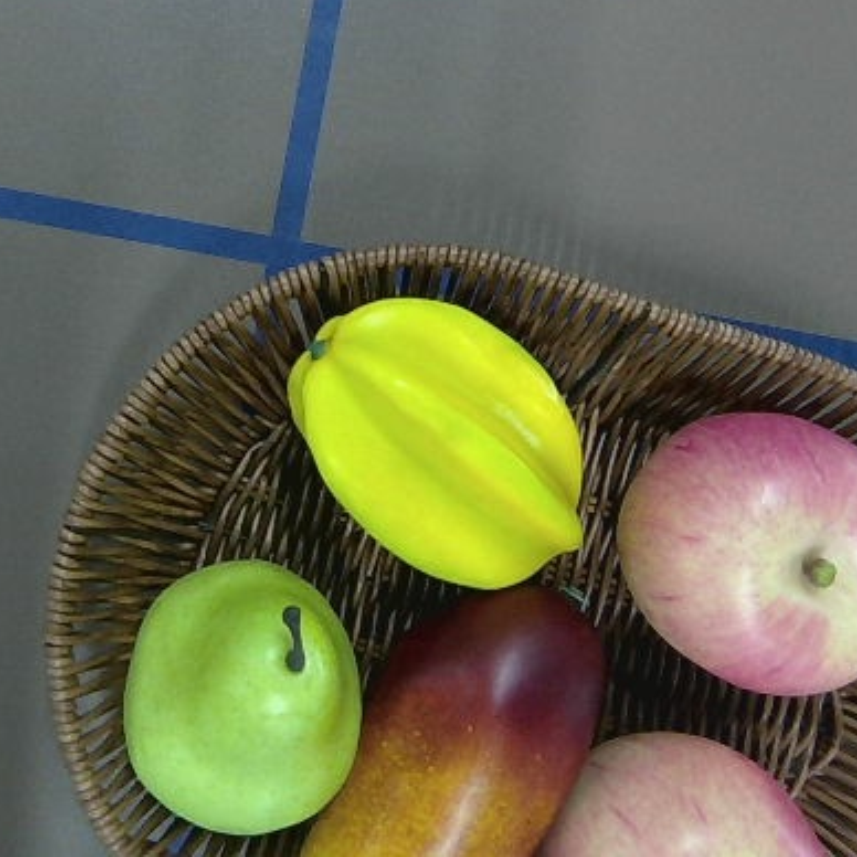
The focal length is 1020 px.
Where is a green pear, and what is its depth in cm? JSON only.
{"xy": [241, 681], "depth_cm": 26.2}
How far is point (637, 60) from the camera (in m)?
0.36
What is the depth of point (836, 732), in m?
0.33
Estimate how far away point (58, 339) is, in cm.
34.5
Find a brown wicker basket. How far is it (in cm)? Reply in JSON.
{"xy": [197, 475], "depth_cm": 33.4}
